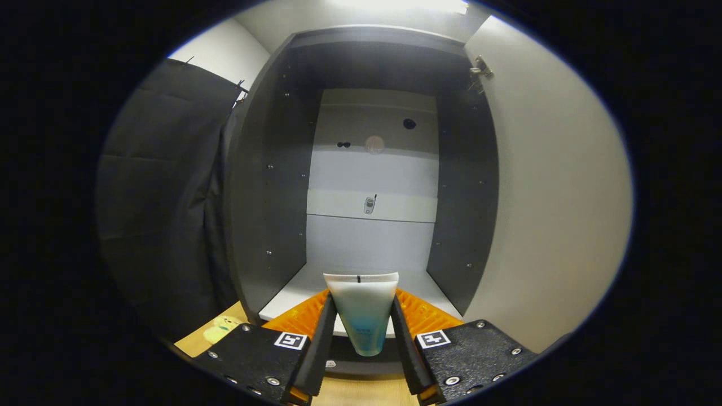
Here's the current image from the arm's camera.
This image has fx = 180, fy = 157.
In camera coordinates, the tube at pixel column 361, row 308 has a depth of 116 millimeters.
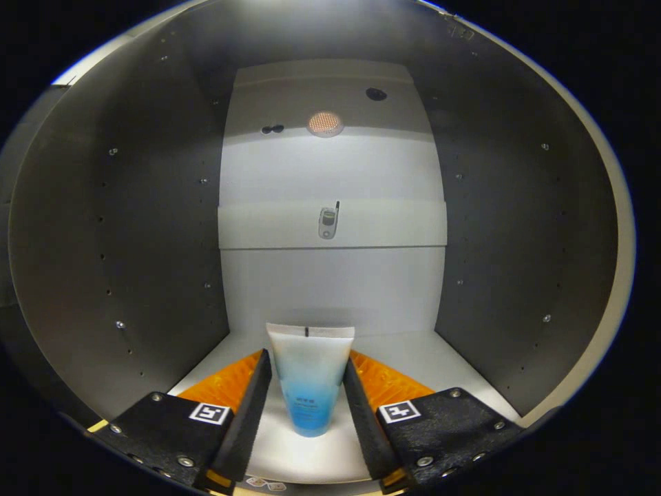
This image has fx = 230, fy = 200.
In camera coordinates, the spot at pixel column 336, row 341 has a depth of 110 millimeters.
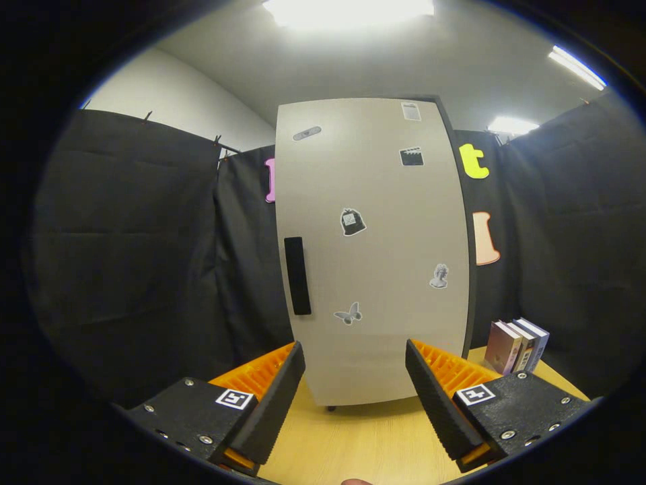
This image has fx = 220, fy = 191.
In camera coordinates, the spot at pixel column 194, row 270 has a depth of 956 millimeters.
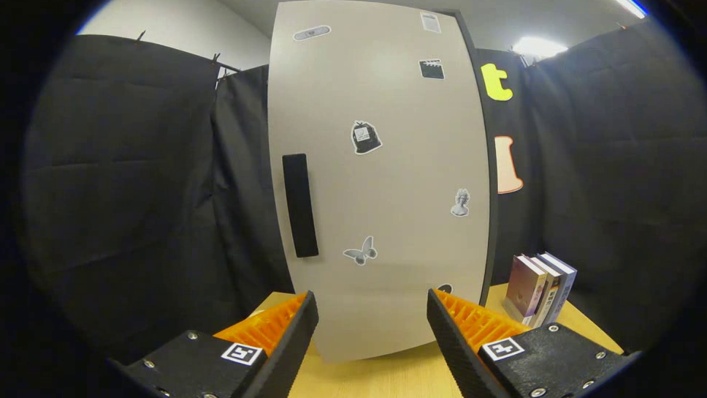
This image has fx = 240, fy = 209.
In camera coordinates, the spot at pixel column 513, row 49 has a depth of 942 millimeters.
